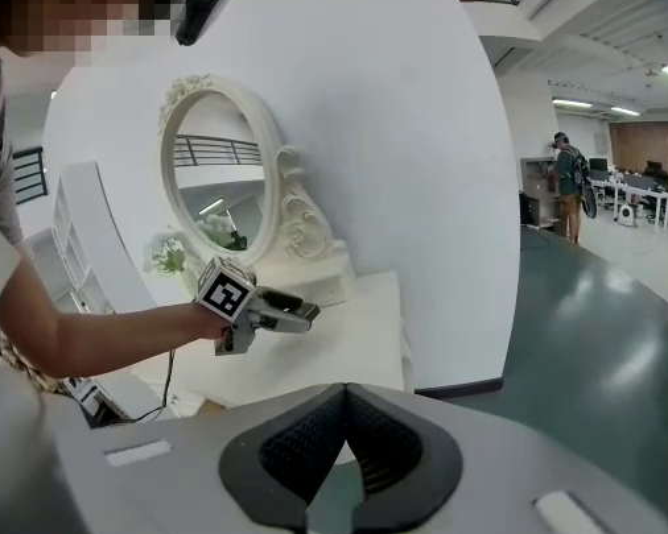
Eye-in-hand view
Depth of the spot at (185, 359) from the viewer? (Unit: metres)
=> 0.518
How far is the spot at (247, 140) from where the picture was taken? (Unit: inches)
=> 21.7
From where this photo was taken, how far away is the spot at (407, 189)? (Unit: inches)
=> 20.5
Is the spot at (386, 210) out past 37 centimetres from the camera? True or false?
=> true
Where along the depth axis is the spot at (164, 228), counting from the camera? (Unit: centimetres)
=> 71.6
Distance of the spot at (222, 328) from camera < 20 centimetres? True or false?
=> false
